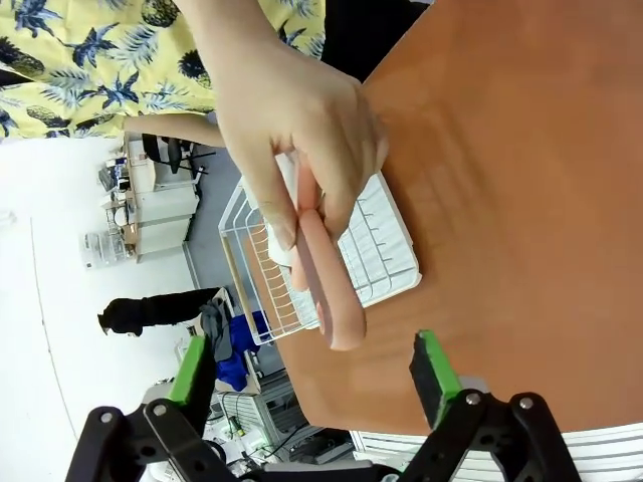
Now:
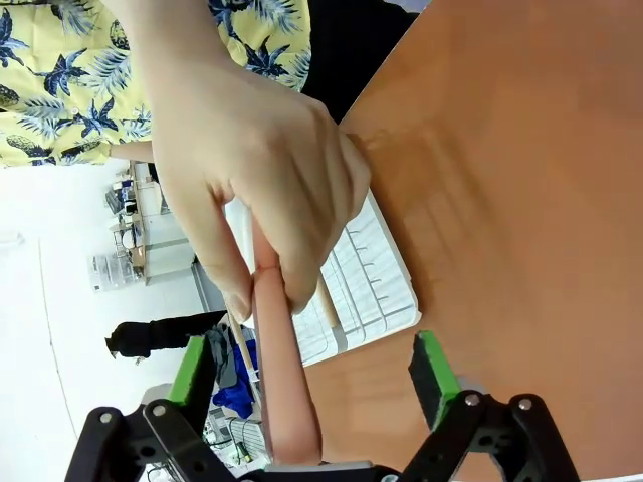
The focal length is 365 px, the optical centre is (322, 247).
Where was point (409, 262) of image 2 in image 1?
[411, 228]
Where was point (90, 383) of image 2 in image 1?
[82, 361]
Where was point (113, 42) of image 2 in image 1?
[143, 18]
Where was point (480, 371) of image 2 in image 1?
[476, 327]
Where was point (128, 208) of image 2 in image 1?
[121, 185]
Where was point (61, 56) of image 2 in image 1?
[93, 29]
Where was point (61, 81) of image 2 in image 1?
[90, 53]
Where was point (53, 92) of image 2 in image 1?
[80, 64]
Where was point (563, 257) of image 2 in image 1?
[550, 223]
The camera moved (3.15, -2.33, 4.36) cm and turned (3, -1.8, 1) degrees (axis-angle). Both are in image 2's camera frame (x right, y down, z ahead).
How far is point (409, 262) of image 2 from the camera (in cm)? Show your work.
Match in image 1: (411, 228)
Lens distortion: small
With the camera's turn undone = (411, 228) rotated by (-3, 1.8, -1) degrees = (423, 245)
Parallax in y = 245 - 262 = -17 px
Pixels from centre = 245 - 247 = -2 px
Depth = (focal length × move down - pixels from centre × move ahead) / parallax = (365 × (-2.33) - (-2) × 4.36) / (-17) = (-850.45 - (-8.72)) / (-17) = -841.73 / (-17) = 49.5 cm
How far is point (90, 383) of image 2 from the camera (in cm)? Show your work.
Match in image 1: (82, 361)
Lens distortion: too large to triangulate
Estimated depth ≈ 405.0 cm
